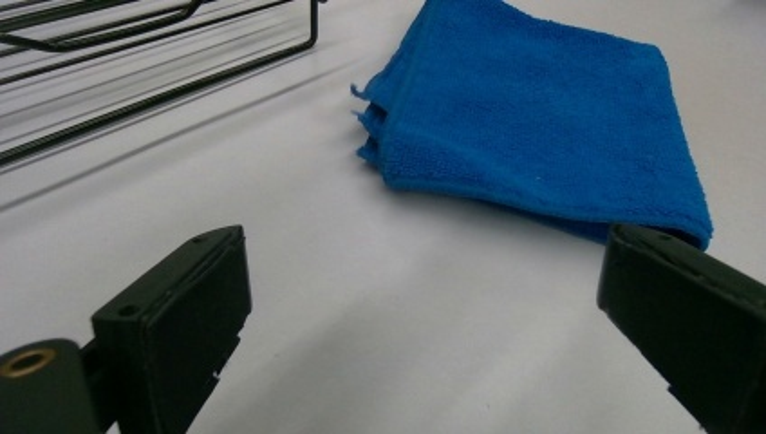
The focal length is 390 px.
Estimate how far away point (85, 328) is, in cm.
13.2
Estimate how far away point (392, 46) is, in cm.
24.8
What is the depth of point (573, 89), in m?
0.21
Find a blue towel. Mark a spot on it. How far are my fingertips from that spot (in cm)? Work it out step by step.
Where the fingertips would meet: at (416, 243), depth: about 11.4 cm
Blue towel: at (519, 118), depth: about 19.5 cm
Forward = object depth - fingertip depth = 19.5 - 11.4 = 8.1 cm
Right of the fingertips: about 5.8 cm
Down from the fingertips: about -5.7 cm
Total distance = sqrt(forward^2 + right^2 + down^2) = sqrt(8.1^2 + 5.8^2 + (-5.7)^2) = 11.5 cm
